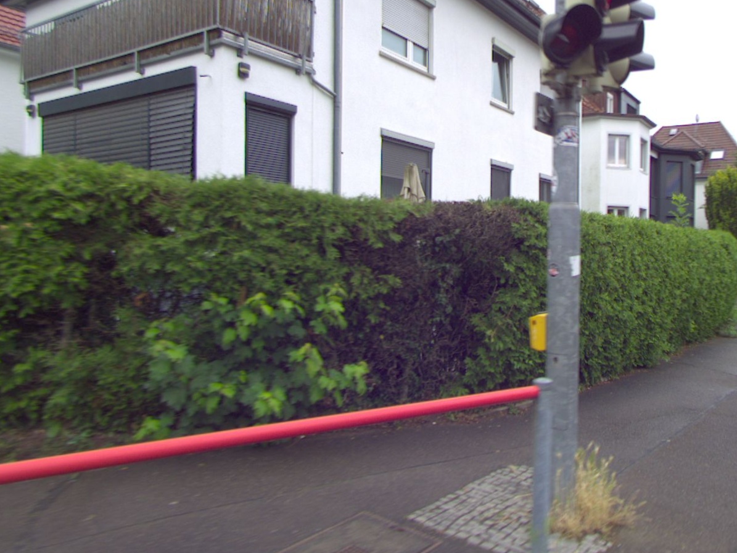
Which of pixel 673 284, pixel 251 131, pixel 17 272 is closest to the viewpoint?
pixel 17 272

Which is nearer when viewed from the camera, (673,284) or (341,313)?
(341,313)

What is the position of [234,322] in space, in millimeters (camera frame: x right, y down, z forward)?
(-939, 313, 4554)

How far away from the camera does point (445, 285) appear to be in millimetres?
5207

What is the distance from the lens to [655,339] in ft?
26.0

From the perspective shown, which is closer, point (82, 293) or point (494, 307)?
point (82, 293)

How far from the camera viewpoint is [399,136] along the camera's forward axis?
37.9 ft

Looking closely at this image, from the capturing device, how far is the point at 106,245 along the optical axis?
15.1ft

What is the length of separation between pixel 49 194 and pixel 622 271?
568 cm

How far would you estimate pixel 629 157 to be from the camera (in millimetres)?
25380

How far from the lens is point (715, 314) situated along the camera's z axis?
10.5 meters

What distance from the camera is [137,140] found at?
9.87 metres

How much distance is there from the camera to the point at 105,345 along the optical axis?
15.7 feet

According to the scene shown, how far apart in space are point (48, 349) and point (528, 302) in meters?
3.78

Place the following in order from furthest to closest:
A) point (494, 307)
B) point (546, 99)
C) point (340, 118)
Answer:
point (340, 118) → point (494, 307) → point (546, 99)

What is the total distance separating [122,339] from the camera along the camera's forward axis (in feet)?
15.6

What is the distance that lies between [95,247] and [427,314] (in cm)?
254

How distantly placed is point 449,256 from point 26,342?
10.6 feet

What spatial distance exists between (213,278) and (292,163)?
5387mm

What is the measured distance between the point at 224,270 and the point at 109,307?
3.26 feet

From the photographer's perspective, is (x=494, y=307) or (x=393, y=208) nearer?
(x=393, y=208)

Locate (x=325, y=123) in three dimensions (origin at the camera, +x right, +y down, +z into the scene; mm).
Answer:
(-684, -2405, 10075)

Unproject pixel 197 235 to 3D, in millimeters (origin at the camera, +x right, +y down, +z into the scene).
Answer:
(-1178, -281, 4466)
